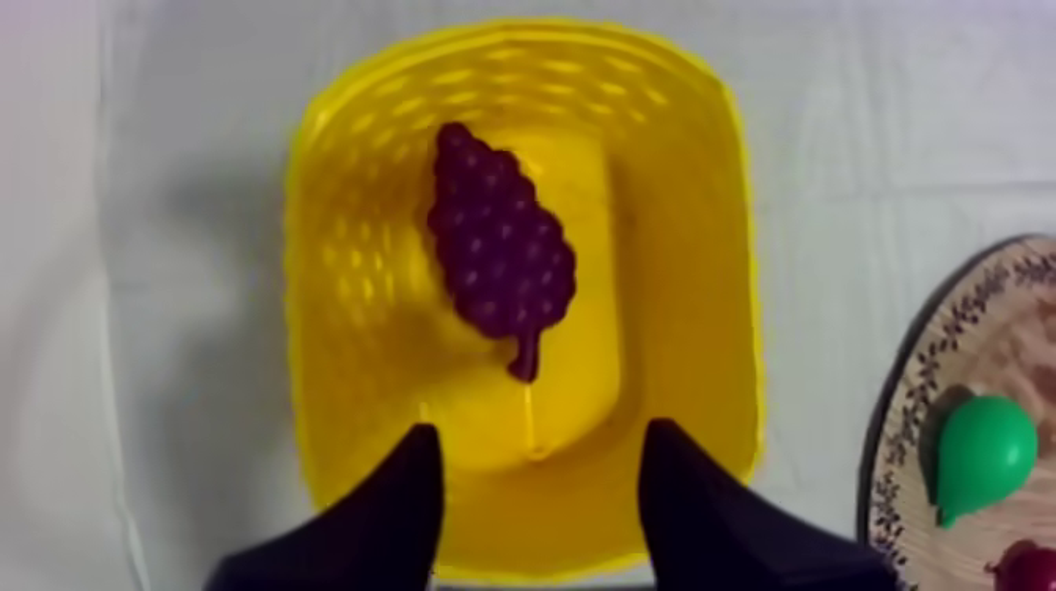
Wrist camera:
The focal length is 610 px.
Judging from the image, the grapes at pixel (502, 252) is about 12.3 cm long.
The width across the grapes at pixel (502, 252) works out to 6.2 cm.
